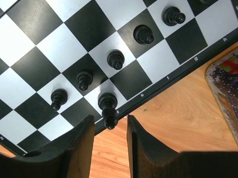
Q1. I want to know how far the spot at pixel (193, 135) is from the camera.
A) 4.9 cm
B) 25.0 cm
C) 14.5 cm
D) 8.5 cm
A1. B) 25.0 cm

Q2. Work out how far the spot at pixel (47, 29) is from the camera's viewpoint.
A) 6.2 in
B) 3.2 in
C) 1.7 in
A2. A) 6.2 in

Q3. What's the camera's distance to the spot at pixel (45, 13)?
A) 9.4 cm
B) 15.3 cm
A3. B) 15.3 cm

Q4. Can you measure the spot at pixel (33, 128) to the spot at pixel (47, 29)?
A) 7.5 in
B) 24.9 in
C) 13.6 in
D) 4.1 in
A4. D) 4.1 in

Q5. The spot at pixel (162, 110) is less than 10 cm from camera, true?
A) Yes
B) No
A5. B) No

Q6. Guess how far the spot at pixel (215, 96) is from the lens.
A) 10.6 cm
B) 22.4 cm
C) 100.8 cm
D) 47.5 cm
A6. B) 22.4 cm

